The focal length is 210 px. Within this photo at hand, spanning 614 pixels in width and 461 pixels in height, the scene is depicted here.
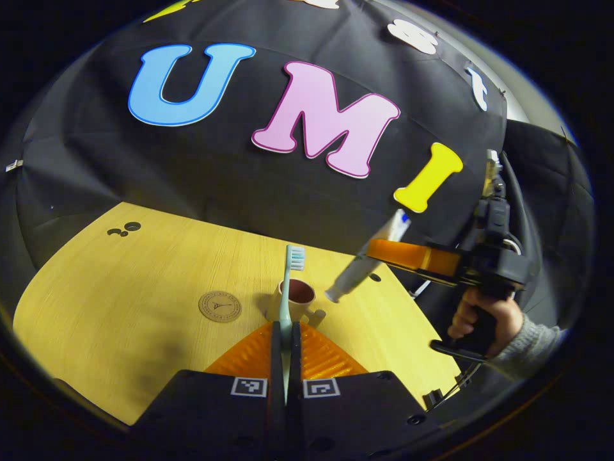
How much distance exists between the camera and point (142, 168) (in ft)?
1.421

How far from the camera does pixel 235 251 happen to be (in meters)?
0.572

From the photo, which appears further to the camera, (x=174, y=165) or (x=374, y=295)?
(x=374, y=295)

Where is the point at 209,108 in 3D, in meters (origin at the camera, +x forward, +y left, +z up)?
(0.378, 0.230, 0.346)

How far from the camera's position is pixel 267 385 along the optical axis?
0.189 ft

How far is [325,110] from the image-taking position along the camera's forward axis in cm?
44.5

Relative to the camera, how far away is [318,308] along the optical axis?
1.564 ft

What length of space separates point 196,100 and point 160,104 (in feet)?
0.349

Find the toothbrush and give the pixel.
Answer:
(285, 308)

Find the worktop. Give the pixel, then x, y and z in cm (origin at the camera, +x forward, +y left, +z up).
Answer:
(135, 282), at (31.4, 36.7, -12.6)

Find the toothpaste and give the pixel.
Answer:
(366, 263)

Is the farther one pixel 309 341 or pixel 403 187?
pixel 403 187

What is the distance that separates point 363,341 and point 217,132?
0.690 meters

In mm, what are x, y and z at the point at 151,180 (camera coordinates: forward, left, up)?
(469, 464, 178)

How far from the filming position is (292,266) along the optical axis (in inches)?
6.80

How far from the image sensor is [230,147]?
46.9cm

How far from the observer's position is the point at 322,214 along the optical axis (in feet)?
2.184

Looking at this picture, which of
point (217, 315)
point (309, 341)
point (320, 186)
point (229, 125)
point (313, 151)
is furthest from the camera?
point (320, 186)

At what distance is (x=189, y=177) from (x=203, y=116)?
0.202 metres

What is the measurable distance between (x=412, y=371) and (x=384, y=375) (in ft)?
1.596
